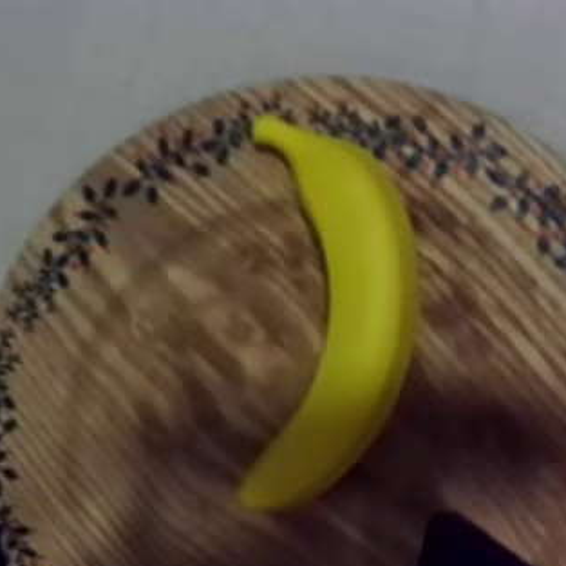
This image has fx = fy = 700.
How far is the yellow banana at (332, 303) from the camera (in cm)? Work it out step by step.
Physical size ≈ 14.6 cm
Edges: (325, 490), (339, 141)
Size in pixels = √((339 − 325)² + (490 − 141)²) = 349 px
Distance = focal length × physical size ÷ size in pixels = 700 × 14.6 ÷ 349 = 29.3 cm
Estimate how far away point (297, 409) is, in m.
0.302
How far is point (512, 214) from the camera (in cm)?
26.2
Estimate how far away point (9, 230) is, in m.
0.359
